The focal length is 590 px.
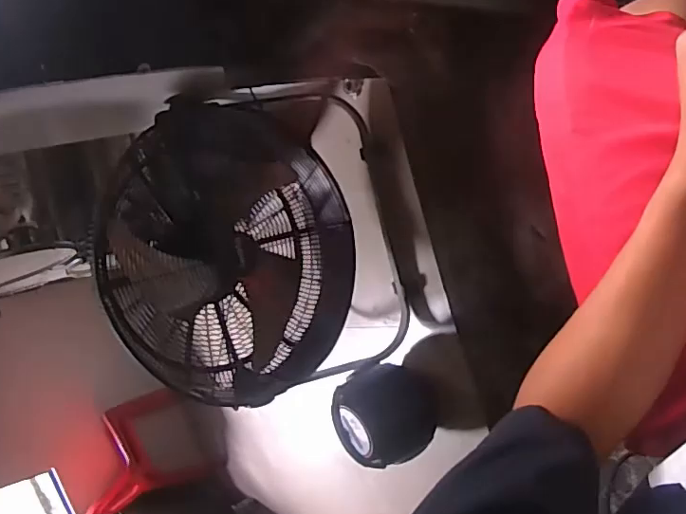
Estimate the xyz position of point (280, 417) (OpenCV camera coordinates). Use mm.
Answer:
(-241, 559, 2012)

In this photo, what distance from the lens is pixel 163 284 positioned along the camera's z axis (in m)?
1.017

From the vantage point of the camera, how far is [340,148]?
4.157ft

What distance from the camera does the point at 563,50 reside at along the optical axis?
1.337 feet

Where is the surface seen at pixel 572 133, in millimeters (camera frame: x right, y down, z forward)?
(163, -88, 390)

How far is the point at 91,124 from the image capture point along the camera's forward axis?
1113 millimetres

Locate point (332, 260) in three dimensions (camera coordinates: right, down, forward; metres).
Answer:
(-0.023, 0.008, 1.262)

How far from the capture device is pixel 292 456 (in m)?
2.002

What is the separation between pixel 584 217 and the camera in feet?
1.265

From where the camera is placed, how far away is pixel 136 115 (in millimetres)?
1107

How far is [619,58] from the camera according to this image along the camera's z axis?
37.8 centimetres

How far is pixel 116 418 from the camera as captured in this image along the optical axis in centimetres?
278.1
